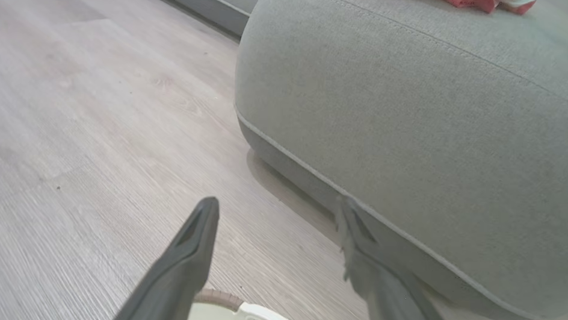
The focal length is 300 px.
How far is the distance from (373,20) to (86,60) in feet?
2.521

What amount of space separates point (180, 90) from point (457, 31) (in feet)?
2.098

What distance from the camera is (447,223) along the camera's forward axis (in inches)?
14.22

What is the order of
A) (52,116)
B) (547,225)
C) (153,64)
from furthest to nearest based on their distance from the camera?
(153,64)
(52,116)
(547,225)

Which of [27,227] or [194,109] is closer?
[27,227]

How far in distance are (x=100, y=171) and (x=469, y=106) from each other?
569mm

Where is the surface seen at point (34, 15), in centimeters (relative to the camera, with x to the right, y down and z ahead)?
(-78.4, -45.3, 90.0)

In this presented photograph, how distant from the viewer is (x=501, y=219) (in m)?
0.321

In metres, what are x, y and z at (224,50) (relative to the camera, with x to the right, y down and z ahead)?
(-0.202, -0.369, 0.999)

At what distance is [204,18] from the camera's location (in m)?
1.171

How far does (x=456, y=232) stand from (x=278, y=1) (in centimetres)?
38.8

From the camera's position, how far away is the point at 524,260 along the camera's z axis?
32.1 cm

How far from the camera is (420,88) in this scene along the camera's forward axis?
1.073ft

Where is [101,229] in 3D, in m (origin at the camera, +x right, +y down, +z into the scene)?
(-0.278, 0.106, 0.438)

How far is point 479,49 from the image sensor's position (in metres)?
0.306

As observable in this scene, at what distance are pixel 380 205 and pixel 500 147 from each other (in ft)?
0.534

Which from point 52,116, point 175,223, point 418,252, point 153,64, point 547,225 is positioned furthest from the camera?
point 153,64

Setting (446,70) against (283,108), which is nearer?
(446,70)

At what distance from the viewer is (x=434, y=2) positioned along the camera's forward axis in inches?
13.85

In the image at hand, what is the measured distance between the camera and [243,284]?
42.4cm

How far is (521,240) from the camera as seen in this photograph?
0.316m

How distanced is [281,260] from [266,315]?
0.231 meters

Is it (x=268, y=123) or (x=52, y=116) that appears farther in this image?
(x=52, y=116)
